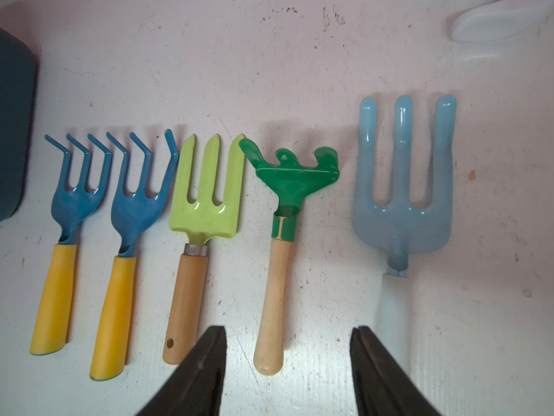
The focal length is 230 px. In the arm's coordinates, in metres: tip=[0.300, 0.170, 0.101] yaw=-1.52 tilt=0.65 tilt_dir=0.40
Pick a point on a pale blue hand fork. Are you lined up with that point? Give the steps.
Pale blue hand fork: at (397, 227)
Where the gripper would land, going straight down: (325, 294)
Offset right in the image ≈ 0.053 m
Offset up in the image ≈ 0.047 m
Image right, in the arm's axes = (cos(yaw), sin(yaw)) = (cos(-1.52), sin(-1.52)) = (0.051, -0.999)
Image up, in the arm's axes = (-sin(yaw), cos(yaw)) = (0.999, 0.051)
Move = offset right × image right + offset up × image up = 0.053 × (0.051, -0.999) + 0.047 × (0.999, 0.051) = (0.050, -0.051) m
New position = tip + move = (0.300, 0.170) + (0.050, -0.051) = (0.350, 0.119) m
Length of the move = √(0.050² + (-0.051)²) = 0.071 m
Lined up (within 0.02 m)? 0.071 ≥ 0.02, so no
